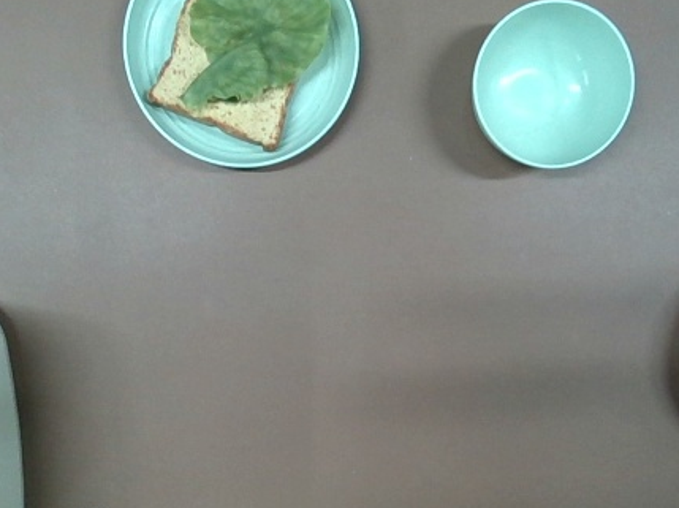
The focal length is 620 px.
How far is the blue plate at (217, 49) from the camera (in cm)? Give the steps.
Real size ≈ 19.9 cm
Endpoints: (124, 49), (358, 49)
Apparent size = 358 − 124 = 234 px
Distance from the camera = focal length × real size ÷ apparent size = 620 × 19.9 ÷ 234 = 52.7 cm
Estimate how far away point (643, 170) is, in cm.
56.2
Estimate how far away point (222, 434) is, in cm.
57.9
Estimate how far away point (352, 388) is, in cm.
57.7
